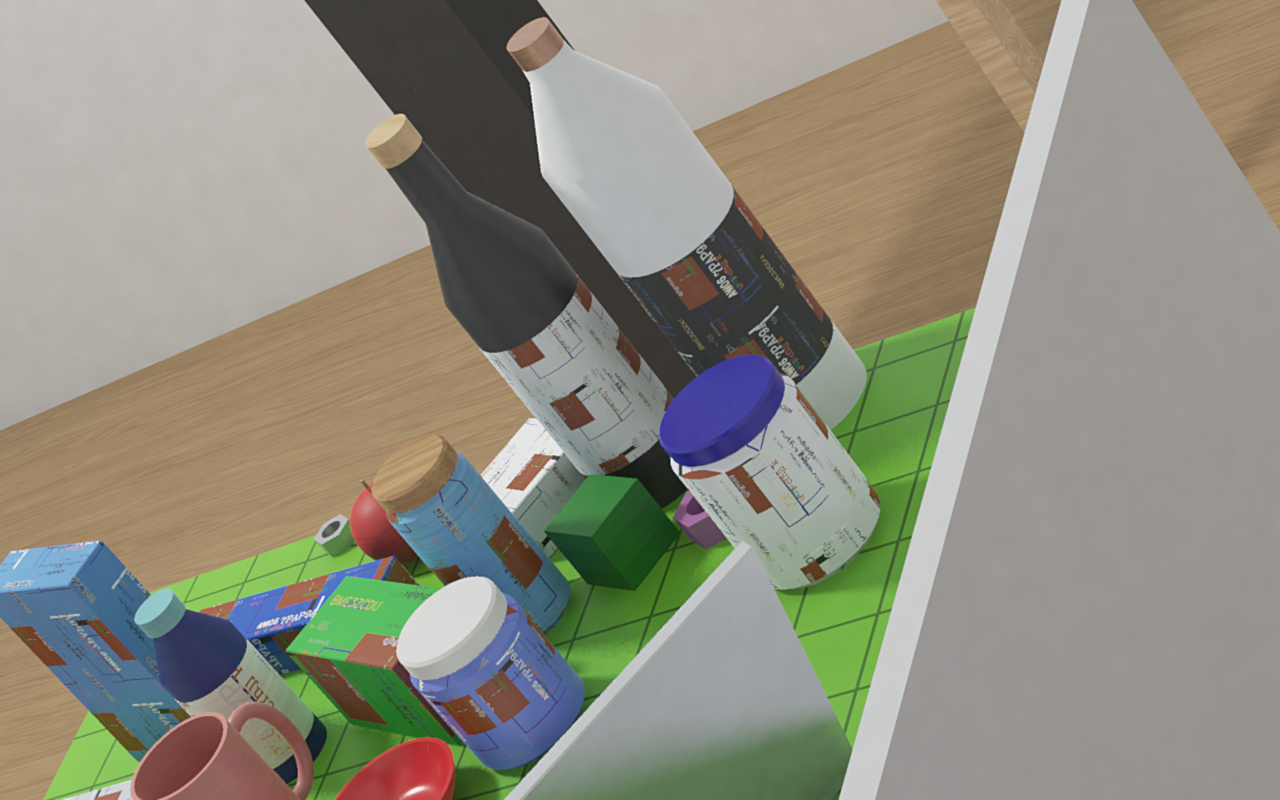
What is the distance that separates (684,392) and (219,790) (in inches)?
14.24

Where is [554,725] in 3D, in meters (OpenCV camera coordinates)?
(-0.050, 0.192, 1.946)

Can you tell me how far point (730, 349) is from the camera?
6.584 ft

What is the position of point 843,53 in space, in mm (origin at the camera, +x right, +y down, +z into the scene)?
(283, -483, 4600)

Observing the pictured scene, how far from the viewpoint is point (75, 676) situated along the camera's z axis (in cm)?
219.4

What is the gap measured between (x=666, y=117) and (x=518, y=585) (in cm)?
30.7

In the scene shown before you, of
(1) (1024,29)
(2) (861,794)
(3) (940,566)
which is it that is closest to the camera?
(2) (861,794)

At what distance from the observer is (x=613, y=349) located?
6.731 feet

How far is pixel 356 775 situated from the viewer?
2.015 metres

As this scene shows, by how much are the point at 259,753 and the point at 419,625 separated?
0.658 feet

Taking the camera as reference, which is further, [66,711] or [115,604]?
[66,711]

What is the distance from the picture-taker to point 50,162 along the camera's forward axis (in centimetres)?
503.9

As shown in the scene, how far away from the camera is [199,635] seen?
206.6cm

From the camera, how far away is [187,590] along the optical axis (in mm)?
2399

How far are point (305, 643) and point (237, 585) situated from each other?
0.295 m

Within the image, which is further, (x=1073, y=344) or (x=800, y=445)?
(x=800, y=445)

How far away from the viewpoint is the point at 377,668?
200.2 cm
